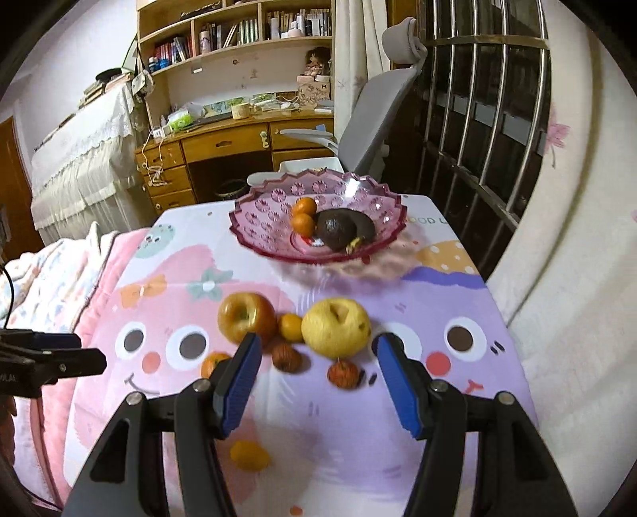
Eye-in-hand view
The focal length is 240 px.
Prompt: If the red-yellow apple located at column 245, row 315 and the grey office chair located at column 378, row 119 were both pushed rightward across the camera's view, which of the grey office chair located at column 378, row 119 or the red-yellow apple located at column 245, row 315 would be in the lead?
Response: The grey office chair.

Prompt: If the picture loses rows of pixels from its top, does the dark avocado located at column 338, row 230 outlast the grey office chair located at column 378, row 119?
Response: Yes.

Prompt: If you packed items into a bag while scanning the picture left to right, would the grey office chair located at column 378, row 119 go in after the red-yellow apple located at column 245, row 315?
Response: Yes.

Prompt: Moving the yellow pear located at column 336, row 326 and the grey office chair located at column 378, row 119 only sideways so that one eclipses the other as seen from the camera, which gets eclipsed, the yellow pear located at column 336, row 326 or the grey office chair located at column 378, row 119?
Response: The grey office chair.

